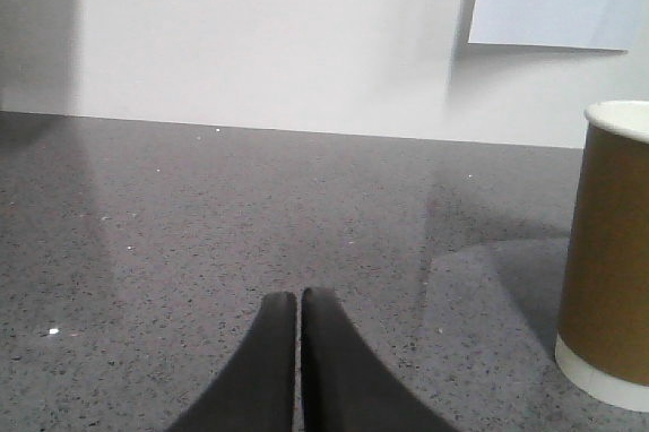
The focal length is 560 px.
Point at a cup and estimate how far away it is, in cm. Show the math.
Location: (613, 340)
Opposite edges: (612, 102), (612, 404)
Apparent span = 404 - 102 = 302 px
Real span ~ 14.9 cm
Distance from the camera = focal length * real span / apparent span = 560 * 14.9 / 302 = 27.6 cm
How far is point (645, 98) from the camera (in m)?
0.615
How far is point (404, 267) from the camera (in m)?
0.369
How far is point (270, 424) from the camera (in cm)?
7.0
